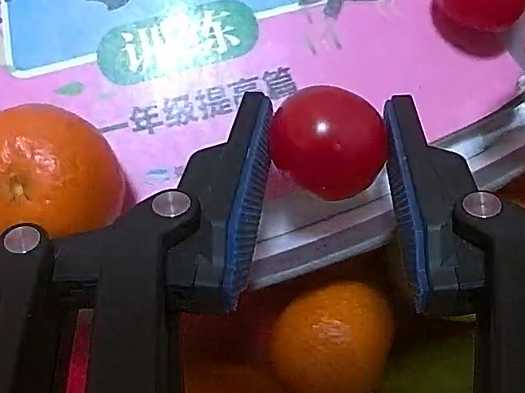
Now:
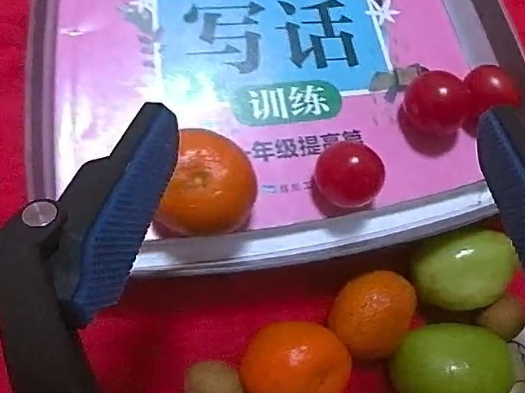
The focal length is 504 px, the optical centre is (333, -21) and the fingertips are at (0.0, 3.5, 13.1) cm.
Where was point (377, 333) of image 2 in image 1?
[335, 375]
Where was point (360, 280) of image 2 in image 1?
[304, 303]
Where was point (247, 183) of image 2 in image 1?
[97, 179]
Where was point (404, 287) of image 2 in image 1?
[371, 303]
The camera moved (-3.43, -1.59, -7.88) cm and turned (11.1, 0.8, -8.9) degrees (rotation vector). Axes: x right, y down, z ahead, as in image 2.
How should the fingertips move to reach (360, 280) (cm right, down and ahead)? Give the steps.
In image 1: (304, 303)
Lens distortion: significant, but it mostly cancels in the depth
Without the rotation = (304, 303) rotated by (-11.1, -0.8, 8.9) degrees = (225, 452)
Disparity in y = 452 - 280 = 172 px
Pixels from centre = 452 - (-21) = 473 px
Depth = (focal length * move down - pixels from centre * move ahead) / disparity = (504 * (-1.59) - 473 * (-7.88)) / 172 = (-801.36 - (-3727.24)) / 172 = 2925.88 / 172 = 17.0 cm
Right of the camera: about 1.0 cm
Down from the camera: about 11.7 cm
From the fingertips = (right, down, depth) - fingertips = (1.0, 11.7, 17.0) - (0.0, 3.5, 13.1) = (1.0, 8.2, 3.9) cm
Is that point where the fingertips would close? no
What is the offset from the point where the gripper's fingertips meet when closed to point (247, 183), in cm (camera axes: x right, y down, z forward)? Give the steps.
In image 1: (97, 179)
Lens distortion: too large to triangulate
Depth by eye: about 16.7 cm
Right of the camera: about -3.1 cm
Down from the camera: about 7.3 cm
From the fingertips = (right, down, depth) - fingertips = (-3.1, 7.3, 16.7) - (0.0, 3.5, 13.1) = (-3.1, 3.8, 3.6) cm
Is that point where the fingertips would close? no
